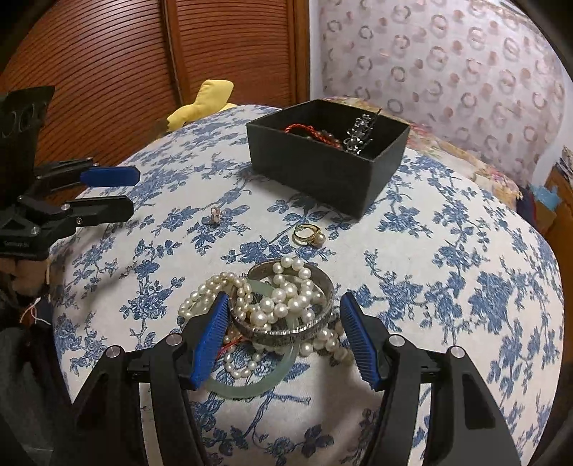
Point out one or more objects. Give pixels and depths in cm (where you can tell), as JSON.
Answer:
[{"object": "silver bangle", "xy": [287, 323]}, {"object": "red cord bracelet", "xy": [304, 131]}, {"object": "black box", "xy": [322, 172], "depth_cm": 17.0}, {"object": "gold ring", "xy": [308, 235]}, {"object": "small trinket", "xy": [215, 217], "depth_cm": 18.1}, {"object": "pale green bangle", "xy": [251, 380]}]

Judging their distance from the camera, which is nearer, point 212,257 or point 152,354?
point 152,354

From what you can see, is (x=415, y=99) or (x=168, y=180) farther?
(x=415, y=99)

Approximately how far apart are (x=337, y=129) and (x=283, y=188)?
12.5 cm

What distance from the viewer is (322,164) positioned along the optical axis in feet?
0.538

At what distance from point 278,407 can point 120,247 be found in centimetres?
19.7

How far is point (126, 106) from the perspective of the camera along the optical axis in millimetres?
547

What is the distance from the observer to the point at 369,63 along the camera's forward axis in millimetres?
1371

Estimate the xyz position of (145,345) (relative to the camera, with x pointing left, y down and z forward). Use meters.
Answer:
(0.096, 0.071, 0.117)

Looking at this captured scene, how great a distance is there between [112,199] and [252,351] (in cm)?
13.0

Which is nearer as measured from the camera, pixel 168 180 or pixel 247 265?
pixel 247 265

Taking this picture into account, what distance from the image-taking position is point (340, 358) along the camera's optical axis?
10.9 centimetres

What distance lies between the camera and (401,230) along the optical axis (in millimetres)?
171

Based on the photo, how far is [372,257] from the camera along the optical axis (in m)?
0.156

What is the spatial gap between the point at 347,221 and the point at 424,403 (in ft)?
0.494

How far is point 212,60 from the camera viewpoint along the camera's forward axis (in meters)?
0.663

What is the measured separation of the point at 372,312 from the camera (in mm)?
128

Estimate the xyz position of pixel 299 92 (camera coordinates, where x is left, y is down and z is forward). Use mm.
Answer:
(-87, -949, 1165)
